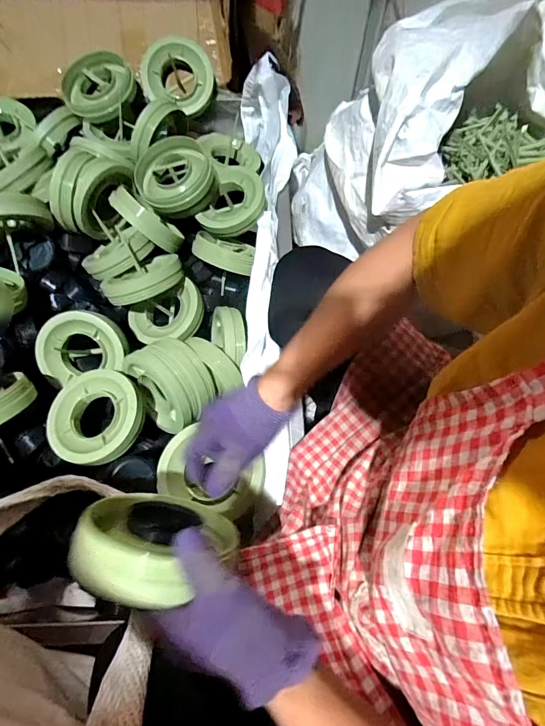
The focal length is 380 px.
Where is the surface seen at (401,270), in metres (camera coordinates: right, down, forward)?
(0.111, -0.079, 0.330)

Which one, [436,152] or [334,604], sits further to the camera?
[436,152]

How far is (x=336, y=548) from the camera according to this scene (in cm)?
36.6

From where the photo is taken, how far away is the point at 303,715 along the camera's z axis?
0.238m

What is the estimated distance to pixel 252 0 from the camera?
62.7cm

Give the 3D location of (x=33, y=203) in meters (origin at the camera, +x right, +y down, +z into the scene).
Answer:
(-0.356, -0.238, 0.570)

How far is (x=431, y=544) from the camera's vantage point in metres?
0.217

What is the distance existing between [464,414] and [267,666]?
20.3 cm

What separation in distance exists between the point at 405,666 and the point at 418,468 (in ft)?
0.401

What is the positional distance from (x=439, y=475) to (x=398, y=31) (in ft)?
1.863

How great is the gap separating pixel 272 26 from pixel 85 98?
0.366 m

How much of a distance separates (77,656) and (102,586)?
0.239 m

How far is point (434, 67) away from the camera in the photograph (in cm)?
47.0

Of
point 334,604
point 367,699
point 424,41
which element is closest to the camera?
point 367,699

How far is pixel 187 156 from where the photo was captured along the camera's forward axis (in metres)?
0.660

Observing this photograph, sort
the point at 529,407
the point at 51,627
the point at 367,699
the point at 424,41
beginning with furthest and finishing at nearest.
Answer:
the point at 424,41, the point at 51,627, the point at 367,699, the point at 529,407

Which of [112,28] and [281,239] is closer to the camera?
[281,239]

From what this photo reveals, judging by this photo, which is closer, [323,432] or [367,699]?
[367,699]

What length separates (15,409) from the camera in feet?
1.650

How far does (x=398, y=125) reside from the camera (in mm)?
478

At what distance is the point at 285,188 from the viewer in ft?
2.218

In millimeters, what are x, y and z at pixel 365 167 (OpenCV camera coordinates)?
(145, -304, 594)

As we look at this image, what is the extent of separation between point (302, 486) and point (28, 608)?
394 mm
